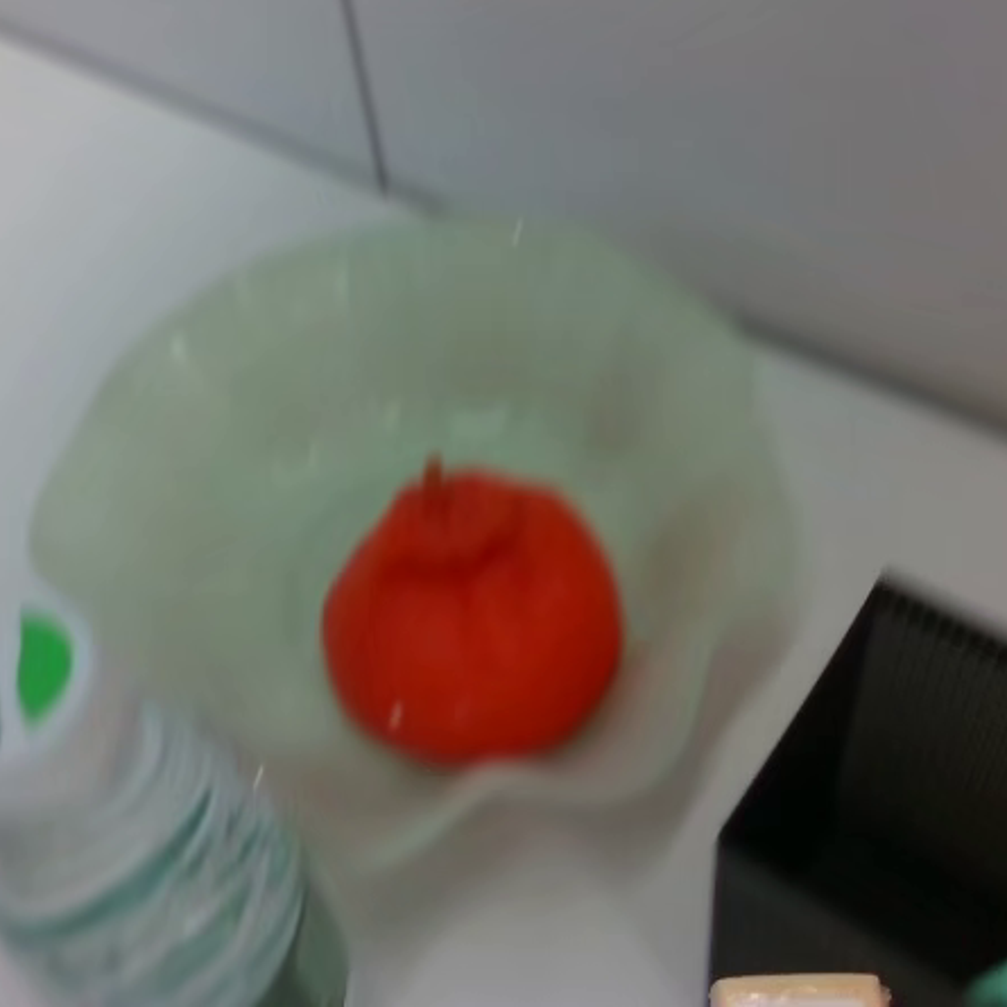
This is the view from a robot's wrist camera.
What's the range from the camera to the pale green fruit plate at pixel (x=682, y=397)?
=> About 41.9 cm.
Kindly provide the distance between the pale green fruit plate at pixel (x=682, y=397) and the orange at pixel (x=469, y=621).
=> About 10.4 cm.
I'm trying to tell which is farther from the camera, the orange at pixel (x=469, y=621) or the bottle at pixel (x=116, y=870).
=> The orange.
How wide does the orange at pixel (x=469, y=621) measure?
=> About 8.1 cm.
